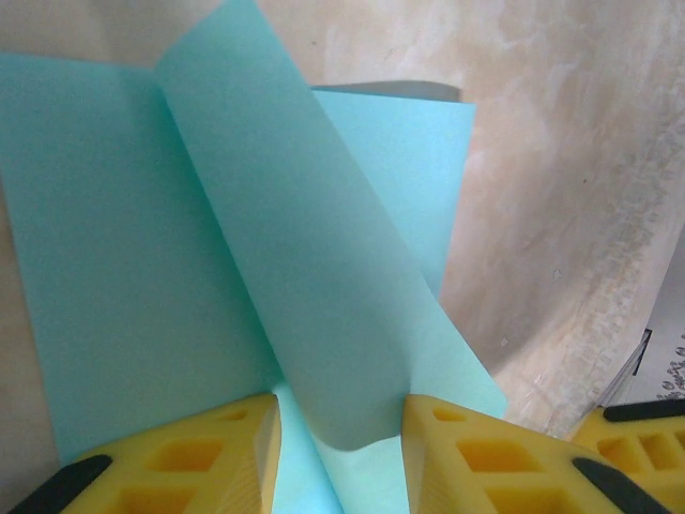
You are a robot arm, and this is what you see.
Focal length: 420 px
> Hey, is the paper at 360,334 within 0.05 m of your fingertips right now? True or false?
True.
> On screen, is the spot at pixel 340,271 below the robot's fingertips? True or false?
False.
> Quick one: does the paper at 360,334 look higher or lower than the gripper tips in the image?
Higher.
